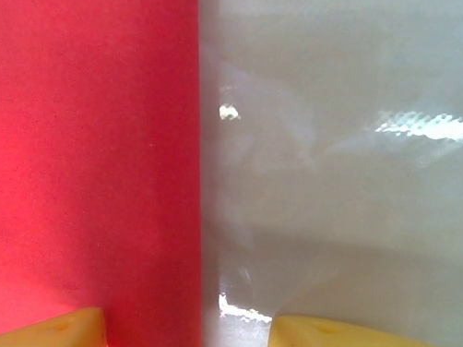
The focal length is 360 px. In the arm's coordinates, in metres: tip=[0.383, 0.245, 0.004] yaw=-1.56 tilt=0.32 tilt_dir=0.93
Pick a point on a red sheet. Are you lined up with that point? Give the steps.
Red sheet: pixel (49, 76)
Where the gripper would land: (196, 325)
Offset right in the image ≈ -0.030 m
Offset up in the image ≈ 0.061 m
Image right, in the arm's axes = (cos(yaw), sin(yaw)) = (cos(-1.56), sin(-1.56)) = (0.011, -1.000)
Image up, in the arm's axes = (-sin(yaw), cos(yaw)) = (1.000, 0.011)
Move = offset right * image right + offset up * image up = -0.030 * (0.011, -1.000) + 0.061 * (1.000, 0.011) = (0.061, 0.031) m
Target = tip + move = (0.383, 0.245) + (0.061, 0.031) = (0.444, 0.276) m
Distance to move = sqrt(0.061^2 + 0.031^2) = 0.068 m
Lined up (within 0.02 m)? 0.068 >= 0.02, so no
